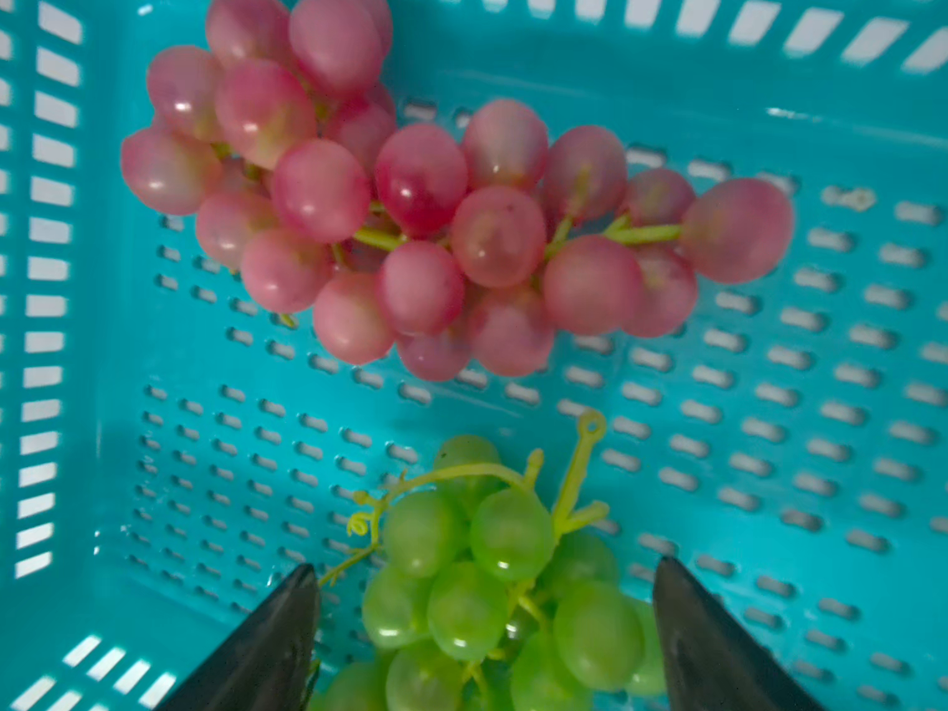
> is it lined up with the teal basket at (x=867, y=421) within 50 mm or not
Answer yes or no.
No.
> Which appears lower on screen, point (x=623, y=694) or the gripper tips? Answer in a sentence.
Point (x=623, y=694) is lower in the photo.
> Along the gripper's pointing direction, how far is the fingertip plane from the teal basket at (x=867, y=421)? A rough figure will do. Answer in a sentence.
The forward distance from the fingertips along the approach axis to the teal basket at (x=867, y=421) is 23 mm.
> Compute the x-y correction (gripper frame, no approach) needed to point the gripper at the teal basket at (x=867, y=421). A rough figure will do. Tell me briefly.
The gripper should go 93 mm right and 30 mm up.
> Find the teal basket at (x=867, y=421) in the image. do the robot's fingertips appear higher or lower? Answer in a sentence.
In the image, the robot's fingertips appear lower than the teal basket at (x=867, y=421).
